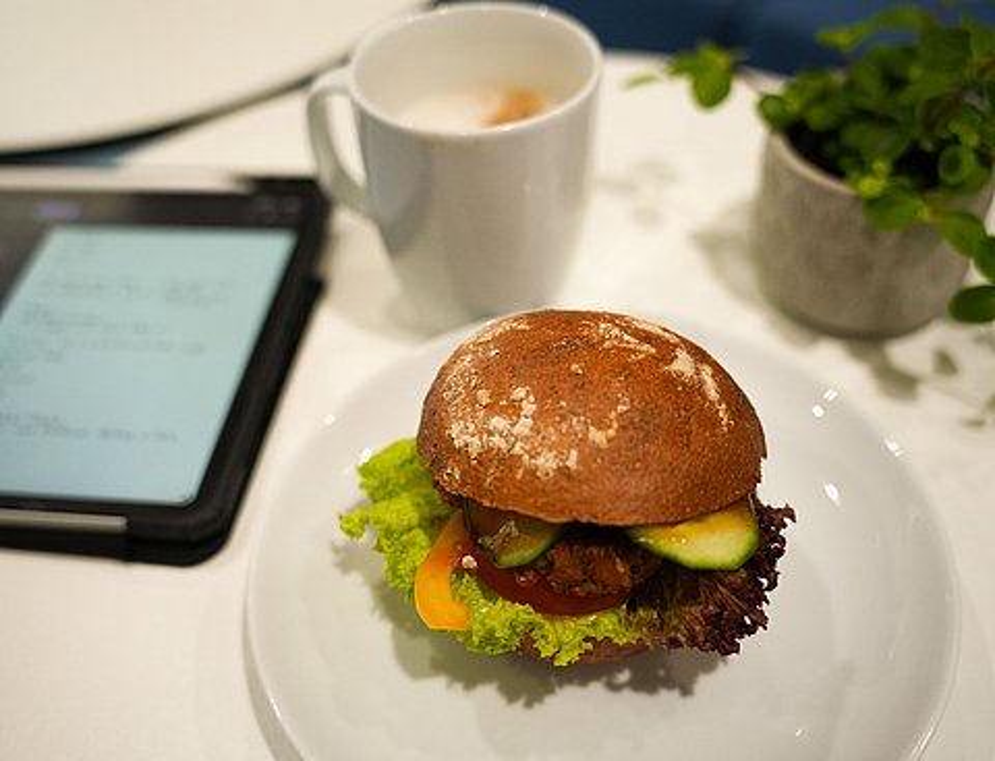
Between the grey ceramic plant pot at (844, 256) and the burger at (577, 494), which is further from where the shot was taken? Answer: grey ceramic plant pot
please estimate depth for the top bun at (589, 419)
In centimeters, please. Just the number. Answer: 40.9
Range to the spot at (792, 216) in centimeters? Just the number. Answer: 52.9
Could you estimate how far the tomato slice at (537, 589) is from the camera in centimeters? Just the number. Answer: 41.7
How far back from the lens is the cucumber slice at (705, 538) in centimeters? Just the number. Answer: 40.7
